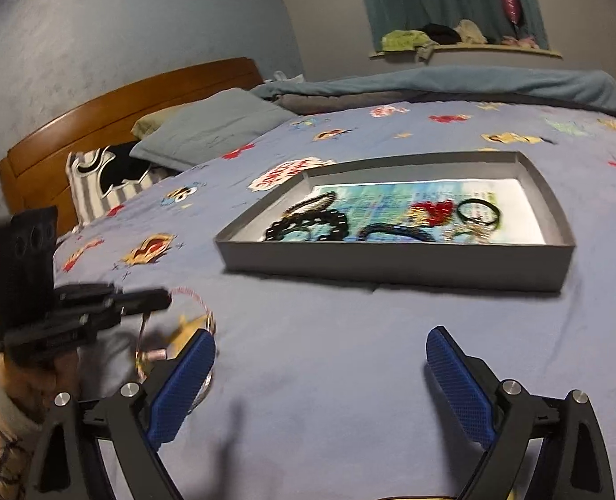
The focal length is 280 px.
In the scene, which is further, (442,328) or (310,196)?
(310,196)

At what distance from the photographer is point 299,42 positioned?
2.02 m

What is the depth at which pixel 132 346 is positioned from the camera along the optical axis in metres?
0.21

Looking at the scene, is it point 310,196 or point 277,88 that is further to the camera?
point 277,88

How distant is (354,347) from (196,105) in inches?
48.96

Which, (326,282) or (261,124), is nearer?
(326,282)

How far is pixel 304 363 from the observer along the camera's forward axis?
0.476 ft

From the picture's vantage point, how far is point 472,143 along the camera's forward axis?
1.287ft

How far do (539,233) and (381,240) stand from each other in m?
0.14

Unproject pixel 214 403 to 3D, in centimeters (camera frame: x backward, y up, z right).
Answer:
(-14.0, -9.1, -5.7)

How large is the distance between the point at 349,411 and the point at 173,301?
20.7 centimetres

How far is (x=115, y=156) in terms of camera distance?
2.905 ft

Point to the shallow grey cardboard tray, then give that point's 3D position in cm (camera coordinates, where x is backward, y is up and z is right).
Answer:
[392,261], at (-16.6, -0.7, 5.2)

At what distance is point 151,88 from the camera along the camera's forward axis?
1.08 meters

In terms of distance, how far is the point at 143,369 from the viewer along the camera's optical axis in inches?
7.04

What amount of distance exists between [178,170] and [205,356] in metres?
0.91

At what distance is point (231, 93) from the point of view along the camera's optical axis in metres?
1.17

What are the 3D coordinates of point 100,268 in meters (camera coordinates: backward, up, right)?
(-0.374, -0.029, -0.357)
